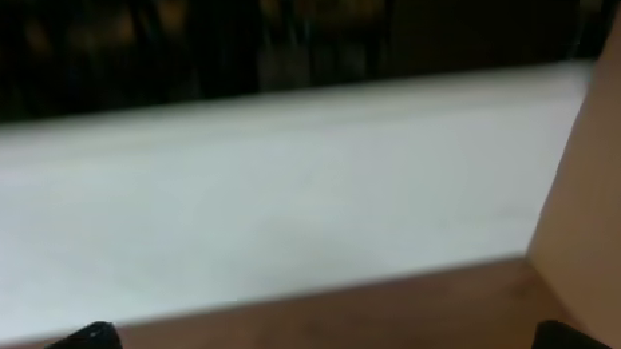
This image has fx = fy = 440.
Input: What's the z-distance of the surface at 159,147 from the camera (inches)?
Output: 23.9 inches, roughly.
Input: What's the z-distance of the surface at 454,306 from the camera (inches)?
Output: 30.8 inches, roughly.
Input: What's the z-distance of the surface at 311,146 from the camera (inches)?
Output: 25.6 inches, roughly.
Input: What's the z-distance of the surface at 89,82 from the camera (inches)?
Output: 23.1 inches, roughly.
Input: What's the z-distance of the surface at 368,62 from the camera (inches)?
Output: 25.2 inches, roughly.
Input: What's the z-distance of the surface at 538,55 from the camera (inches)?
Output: 26.7 inches, roughly.
